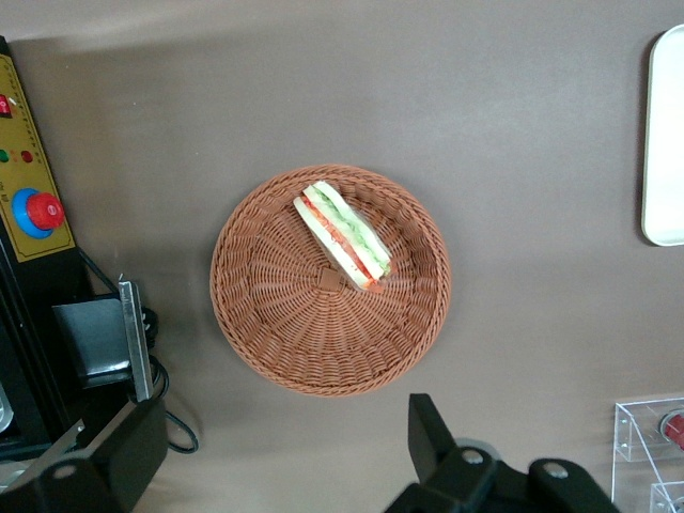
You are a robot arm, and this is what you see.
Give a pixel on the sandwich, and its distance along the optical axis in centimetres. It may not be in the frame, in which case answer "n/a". column 342, row 236, 44.4 centimetres
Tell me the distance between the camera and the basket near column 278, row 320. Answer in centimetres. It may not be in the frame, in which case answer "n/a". Somewhere near 55.8 centimetres.
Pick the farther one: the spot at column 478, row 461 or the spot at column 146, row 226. The spot at column 146, row 226 sits farther back.
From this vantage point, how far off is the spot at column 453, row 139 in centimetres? Somewhere near 52.0 centimetres.
